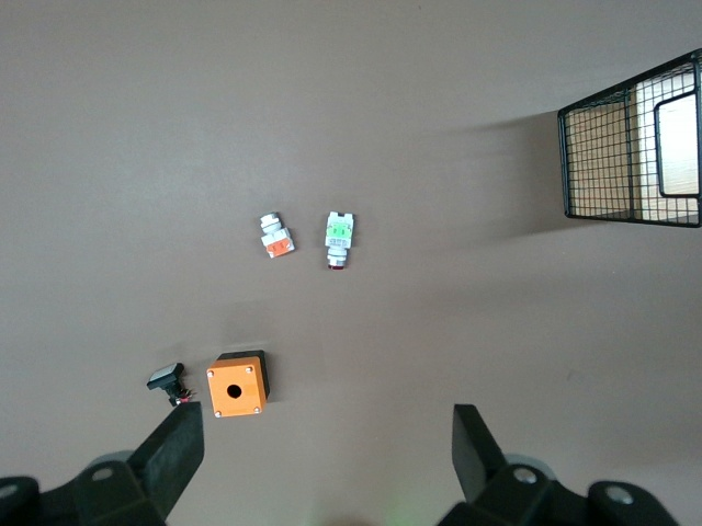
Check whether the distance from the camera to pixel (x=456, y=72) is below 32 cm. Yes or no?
no
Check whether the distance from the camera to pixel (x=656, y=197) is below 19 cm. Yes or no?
no
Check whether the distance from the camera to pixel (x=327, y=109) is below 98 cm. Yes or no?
yes
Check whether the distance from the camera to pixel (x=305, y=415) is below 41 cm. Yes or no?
no
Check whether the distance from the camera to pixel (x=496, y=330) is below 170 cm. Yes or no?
yes
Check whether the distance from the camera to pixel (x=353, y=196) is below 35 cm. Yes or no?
no
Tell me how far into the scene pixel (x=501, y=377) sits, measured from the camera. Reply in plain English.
That's 68 cm.
